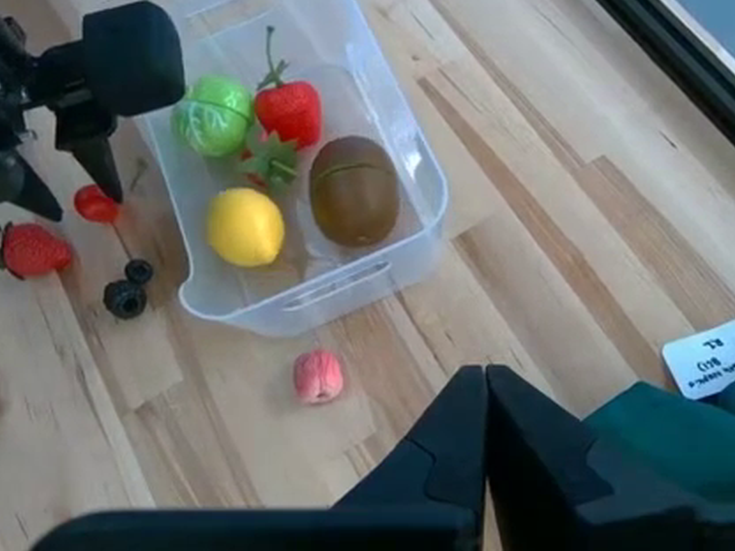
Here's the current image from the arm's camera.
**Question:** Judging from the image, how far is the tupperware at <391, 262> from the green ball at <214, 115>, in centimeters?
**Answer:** 14.9 cm

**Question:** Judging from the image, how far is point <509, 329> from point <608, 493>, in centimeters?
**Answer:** 28.4 cm

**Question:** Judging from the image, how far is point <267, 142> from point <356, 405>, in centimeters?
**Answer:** 18.0 cm

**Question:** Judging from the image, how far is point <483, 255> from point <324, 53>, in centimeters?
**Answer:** 19.5 cm

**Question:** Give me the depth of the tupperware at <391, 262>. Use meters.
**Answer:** 0.326 m

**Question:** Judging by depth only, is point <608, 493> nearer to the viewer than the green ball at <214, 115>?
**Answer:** Yep

